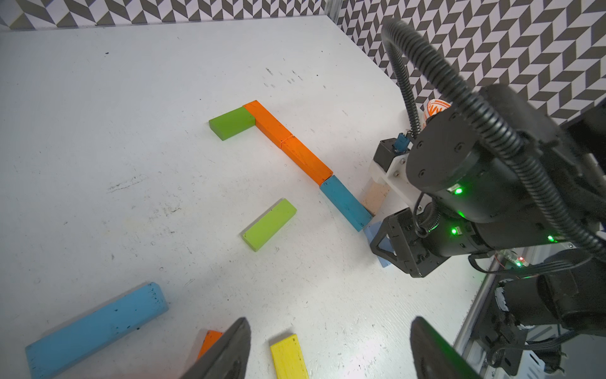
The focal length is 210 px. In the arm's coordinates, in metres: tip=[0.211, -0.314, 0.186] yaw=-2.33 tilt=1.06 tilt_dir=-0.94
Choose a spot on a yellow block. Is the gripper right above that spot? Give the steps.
Yellow block: pixel (289, 362)
Spot straight below the gripper: (275, 335)
Offset right in the picture ≈ 0.015 m
Offset up in the picture ≈ -0.023 m
Picture right, in the arm's axes = (cos(yaw), sin(yaw)) = (cos(-2.33), sin(-2.33)) = (-0.688, -0.725)
Picture up, in the arm's axes = (-sin(yaw), cos(yaw)) = (0.725, -0.688)
Move = offset right × picture right + offset up × picture up = 0.015 × (-0.688, -0.725) + (-0.023) × (0.725, -0.688) = (-0.027, 0.005) m
New position = tip + move = (0.211, -0.314) + (-0.027, 0.005) = (0.184, -0.309) m
Length of the move = √((-0.027)² + 0.005²) = 0.027 m
Lined up (within 0.02 m)? 0.027 ≥ 0.02, so no
